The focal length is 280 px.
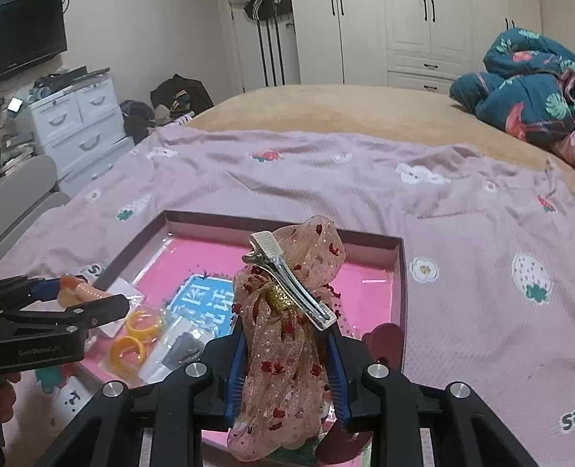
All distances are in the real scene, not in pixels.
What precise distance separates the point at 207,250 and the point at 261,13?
10.558 feet

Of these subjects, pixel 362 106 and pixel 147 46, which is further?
pixel 147 46

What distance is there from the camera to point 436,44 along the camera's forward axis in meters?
1.729

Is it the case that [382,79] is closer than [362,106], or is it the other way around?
[362,106]

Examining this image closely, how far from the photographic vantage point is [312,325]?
0.105 m

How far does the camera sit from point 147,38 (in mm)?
1639

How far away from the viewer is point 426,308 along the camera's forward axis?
0.234m

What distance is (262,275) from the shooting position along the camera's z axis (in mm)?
118

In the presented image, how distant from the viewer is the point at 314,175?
0.440 m

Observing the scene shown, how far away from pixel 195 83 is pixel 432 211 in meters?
2.275

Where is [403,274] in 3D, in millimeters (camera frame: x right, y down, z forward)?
(105, 36, 235)

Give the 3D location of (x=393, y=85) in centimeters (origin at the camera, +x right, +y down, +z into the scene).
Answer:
(94.2, -133.5, 210.1)

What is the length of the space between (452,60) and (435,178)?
2.298 meters

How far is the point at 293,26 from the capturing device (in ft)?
7.963

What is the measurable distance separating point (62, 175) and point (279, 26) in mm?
2687

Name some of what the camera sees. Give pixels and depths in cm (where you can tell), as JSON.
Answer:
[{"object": "wall TV", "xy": [7, 41]}, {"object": "blue floral quilt", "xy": [538, 82]}, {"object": "pink strawberry-print sheet", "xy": [493, 232], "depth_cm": 29.7}, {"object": "pink tulle bow hair clip", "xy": [284, 359], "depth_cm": 10.2}, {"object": "silver clasp", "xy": [293, 282], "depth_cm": 11.0}]

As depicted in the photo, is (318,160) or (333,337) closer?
(333,337)

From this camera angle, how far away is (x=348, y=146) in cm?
52.3
